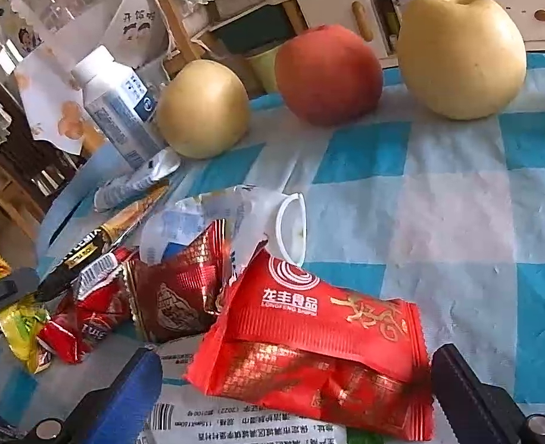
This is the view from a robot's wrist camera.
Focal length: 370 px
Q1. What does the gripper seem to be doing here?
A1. It seems to be reaching for or picking up a packaged item from a cluttered table.

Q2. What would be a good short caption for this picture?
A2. Gripper among snacks and fruit on a checked tablecloth

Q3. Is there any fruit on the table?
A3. Yes, there is.

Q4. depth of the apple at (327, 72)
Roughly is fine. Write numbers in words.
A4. Twenty-two centimetres

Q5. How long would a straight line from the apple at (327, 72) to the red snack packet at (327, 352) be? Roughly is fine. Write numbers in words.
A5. Eighteen centimetres

